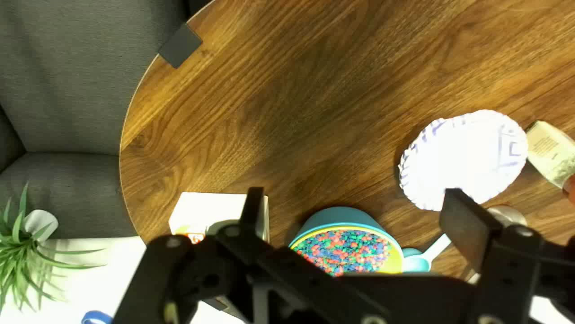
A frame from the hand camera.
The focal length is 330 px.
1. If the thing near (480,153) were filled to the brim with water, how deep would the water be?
2.9 centimeters
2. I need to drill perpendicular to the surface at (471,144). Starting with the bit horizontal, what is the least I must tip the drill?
83 deg
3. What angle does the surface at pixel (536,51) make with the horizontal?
0 deg
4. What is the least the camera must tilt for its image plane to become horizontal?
37 deg
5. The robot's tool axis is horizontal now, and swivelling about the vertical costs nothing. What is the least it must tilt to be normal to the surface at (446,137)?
58 deg
